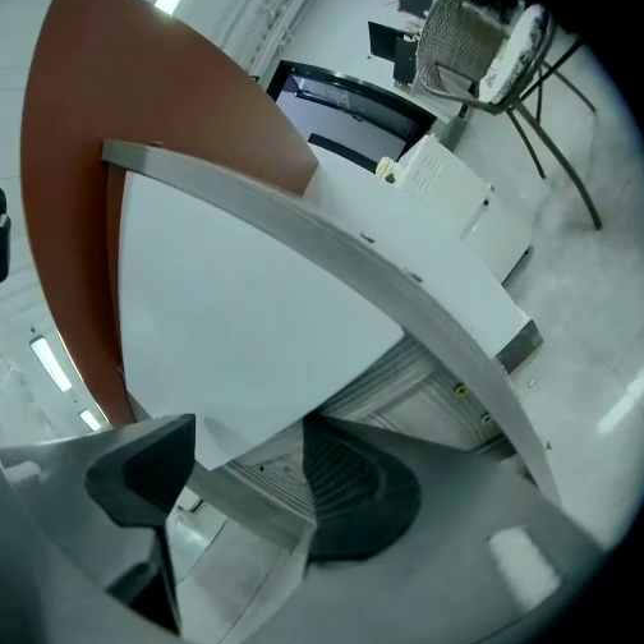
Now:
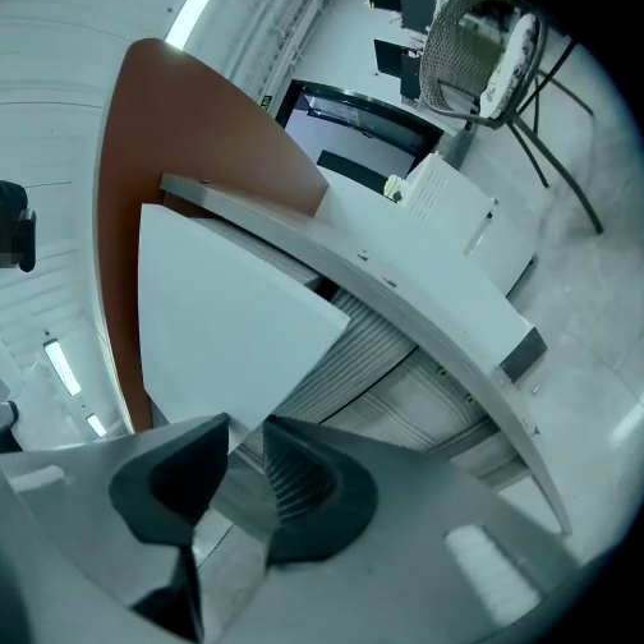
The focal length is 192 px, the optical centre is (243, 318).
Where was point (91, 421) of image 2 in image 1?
[84, 416]
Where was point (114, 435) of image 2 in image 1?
[102, 429]
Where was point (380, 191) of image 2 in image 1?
[372, 172]
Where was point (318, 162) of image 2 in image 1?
[309, 141]
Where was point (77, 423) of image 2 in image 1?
[70, 419]
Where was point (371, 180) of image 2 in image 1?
[361, 162]
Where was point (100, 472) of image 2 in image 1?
on the gripper
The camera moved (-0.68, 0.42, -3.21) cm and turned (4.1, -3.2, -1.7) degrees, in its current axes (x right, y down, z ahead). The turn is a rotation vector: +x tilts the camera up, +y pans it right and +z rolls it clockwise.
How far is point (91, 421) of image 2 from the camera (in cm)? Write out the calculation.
Same point in image 1: (84, 416)
Lens distortion: too large to triangulate
Depth by eye ≈ 295.3 cm
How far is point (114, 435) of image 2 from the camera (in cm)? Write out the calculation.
Same point in image 1: (102, 429)
Lens distortion: too large to triangulate
Depth by eye ≈ 414.6 cm
